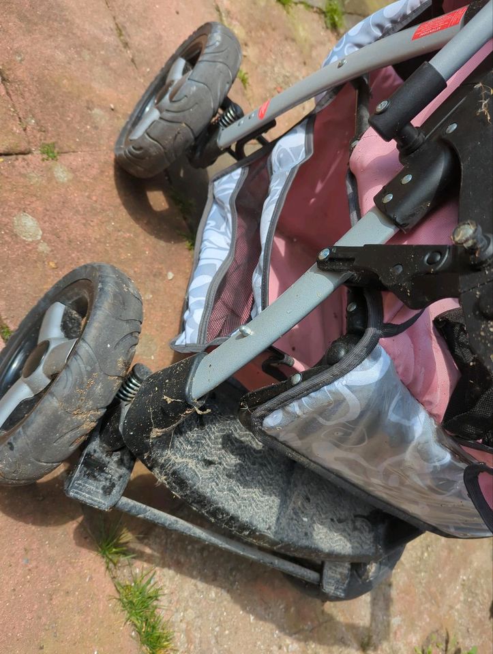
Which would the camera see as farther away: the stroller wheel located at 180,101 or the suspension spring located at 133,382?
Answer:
stroller wheel
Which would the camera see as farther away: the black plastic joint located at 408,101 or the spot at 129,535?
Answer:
spot at 129,535
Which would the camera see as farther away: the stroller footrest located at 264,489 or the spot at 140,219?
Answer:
spot at 140,219
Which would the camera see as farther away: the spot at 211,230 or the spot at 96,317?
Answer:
spot at 211,230
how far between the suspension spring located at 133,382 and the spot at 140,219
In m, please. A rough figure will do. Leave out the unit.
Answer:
0.38
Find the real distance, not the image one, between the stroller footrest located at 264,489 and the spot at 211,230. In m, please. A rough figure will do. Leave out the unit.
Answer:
0.37
